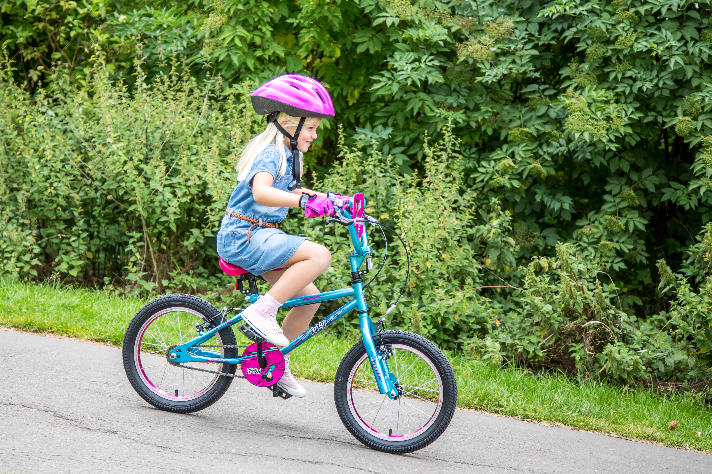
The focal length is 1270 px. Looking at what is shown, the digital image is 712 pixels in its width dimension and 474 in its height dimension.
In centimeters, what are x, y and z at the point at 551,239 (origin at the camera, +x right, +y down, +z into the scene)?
(211, 3, 1365)

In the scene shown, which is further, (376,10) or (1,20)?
(1,20)

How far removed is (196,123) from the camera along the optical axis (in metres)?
13.9

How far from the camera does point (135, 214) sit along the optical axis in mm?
13289

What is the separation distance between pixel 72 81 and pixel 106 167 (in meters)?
4.82

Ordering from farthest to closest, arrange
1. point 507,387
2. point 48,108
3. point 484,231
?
point 48,108 → point 484,231 → point 507,387

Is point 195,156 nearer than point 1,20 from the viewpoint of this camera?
Yes

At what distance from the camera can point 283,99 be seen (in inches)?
277

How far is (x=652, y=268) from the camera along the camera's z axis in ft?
48.3

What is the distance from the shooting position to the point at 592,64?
12703 millimetres

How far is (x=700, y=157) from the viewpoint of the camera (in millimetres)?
11625

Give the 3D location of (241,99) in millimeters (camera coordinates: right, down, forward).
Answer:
(-1337, -1598, 14750)

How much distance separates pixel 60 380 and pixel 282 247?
2299 millimetres

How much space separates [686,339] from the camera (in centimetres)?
1121

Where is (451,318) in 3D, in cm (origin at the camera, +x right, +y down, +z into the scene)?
(87, 74, 1152)

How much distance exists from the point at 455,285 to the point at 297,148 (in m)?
5.15

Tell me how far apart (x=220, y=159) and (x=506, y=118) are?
3.08m

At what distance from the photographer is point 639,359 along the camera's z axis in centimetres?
1029

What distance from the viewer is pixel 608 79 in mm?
12680

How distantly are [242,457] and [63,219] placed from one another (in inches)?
326

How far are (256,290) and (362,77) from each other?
7.53 m

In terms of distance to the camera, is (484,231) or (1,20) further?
(1,20)

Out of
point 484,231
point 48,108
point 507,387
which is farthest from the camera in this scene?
point 48,108
